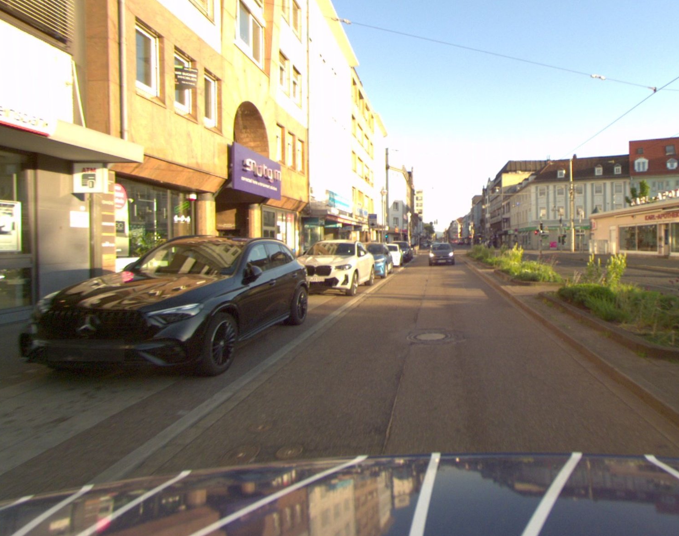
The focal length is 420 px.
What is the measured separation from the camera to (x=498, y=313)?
901cm

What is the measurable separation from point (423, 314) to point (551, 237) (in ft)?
206

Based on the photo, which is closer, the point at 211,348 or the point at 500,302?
the point at 211,348

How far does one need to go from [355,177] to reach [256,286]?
1254 inches

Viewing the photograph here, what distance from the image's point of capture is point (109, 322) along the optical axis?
4.79 m

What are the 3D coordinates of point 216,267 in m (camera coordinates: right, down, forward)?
(-2.04, -0.02, 8.15)

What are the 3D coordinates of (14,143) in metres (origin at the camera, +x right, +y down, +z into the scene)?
(-4.55, -1.86, 7.30)

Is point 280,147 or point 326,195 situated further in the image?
point 326,195

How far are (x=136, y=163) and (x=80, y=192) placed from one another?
1.18 metres

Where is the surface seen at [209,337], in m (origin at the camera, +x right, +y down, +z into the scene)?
(-1.35, 0.77, 5.19)

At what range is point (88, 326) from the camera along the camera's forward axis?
4812mm

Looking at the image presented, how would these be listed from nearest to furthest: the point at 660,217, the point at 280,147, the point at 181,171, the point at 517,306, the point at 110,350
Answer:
the point at 110,350
the point at 517,306
the point at 181,171
the point at 280,147
the point at 660,217

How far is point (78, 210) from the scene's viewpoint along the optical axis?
9869 millimetres

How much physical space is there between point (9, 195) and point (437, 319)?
8561 mm

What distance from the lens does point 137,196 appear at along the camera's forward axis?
1522cm

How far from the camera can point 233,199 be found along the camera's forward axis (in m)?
18.1

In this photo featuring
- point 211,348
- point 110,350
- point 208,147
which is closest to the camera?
point 110,350

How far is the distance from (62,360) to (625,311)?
769cm

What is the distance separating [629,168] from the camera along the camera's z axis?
55.4 meters

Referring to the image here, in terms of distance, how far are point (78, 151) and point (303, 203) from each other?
14.0 m

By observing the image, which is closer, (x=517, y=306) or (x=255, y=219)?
(x=517, y=306)

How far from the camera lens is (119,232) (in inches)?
494

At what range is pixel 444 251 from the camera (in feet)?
88.0
